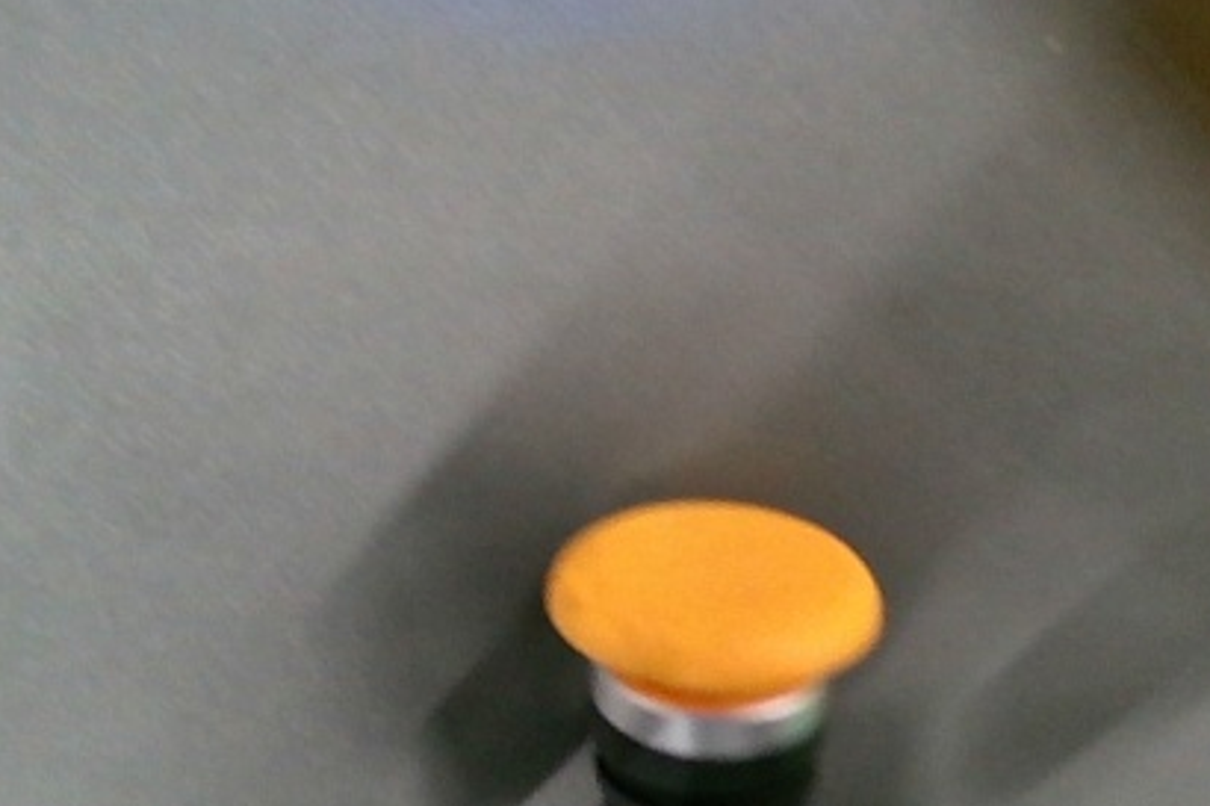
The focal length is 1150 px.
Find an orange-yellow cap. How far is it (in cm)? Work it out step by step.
Pixel: (703, 600)
Endpoints: (547, 603), (880, 603)
Apparent size = 880 − 547 = 333 px
True size ≈ 4.0 cm
Depth = focal length × true size ÷ apparent size = 1150 × 4.0 ÷ 333 = 13.8 cm
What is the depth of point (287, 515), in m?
0.147
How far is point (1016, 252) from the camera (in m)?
0.142
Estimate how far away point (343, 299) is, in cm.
13.7
